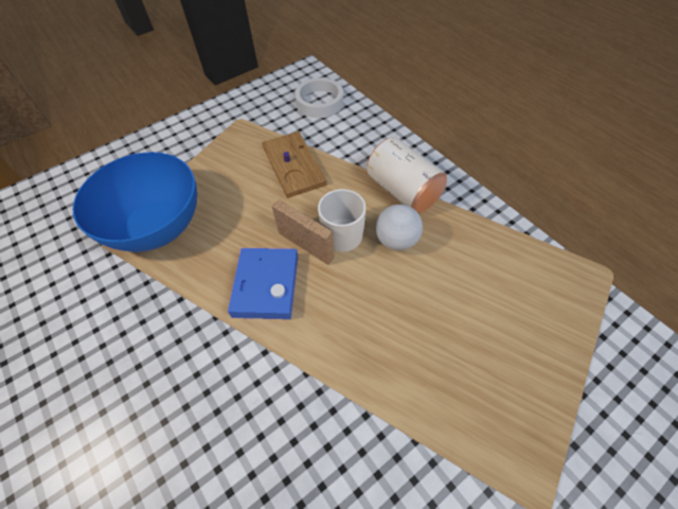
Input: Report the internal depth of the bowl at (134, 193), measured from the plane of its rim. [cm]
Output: 7.0 cm.
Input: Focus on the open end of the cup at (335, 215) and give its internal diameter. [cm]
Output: 6.2 cm.
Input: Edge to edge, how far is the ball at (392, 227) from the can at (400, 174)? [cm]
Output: 1.0 cm.
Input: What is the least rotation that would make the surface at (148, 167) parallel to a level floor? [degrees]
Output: 72 deg.
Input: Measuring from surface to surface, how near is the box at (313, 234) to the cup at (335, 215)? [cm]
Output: 0.7 cm.
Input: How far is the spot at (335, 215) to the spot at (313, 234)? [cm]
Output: 8.5 cm.
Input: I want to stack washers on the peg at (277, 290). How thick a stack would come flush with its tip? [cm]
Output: 0.6 cm.
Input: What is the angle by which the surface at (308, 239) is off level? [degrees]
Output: 90 deg.
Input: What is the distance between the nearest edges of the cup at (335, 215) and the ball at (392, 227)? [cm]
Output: 1.7 cm.
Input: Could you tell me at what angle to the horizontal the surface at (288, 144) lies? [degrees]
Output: 0 deg.
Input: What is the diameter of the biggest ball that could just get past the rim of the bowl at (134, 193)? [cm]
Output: 16.5 cm.
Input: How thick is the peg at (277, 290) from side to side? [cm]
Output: 1.8 cm.
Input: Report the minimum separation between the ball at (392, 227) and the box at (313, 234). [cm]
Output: 6.6 cm.
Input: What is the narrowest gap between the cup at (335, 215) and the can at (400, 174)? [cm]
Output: 6.4 cm.
